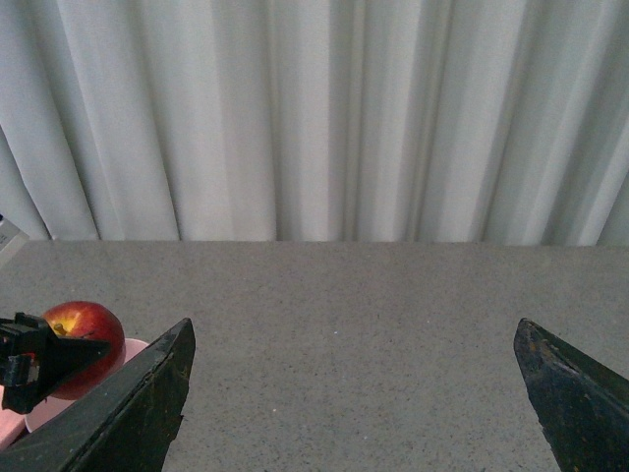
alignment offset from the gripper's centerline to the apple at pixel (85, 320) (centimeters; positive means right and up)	-20, -15
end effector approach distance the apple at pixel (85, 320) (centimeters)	18
